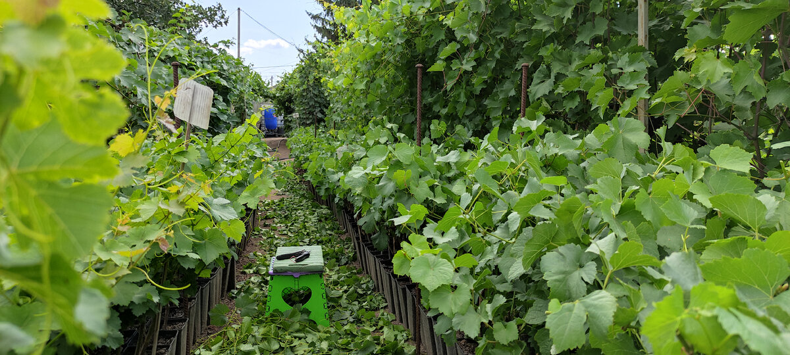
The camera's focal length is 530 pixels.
the black nursery pot located at (411,308) distance from lens (metres) = 2.26
pixel (492,22) depth from viewpoint (metres) = 2.57
sensor-to-green plastic stool distance (metres) = 2.48
pixel (74,150)-the rusty metal stake located at (419,109) closer to camera = pixel (74,150)
pixel (562,1) distance to camera (metres) = 2.10
camera depth of pixel (724,156) (metres) = 1.20
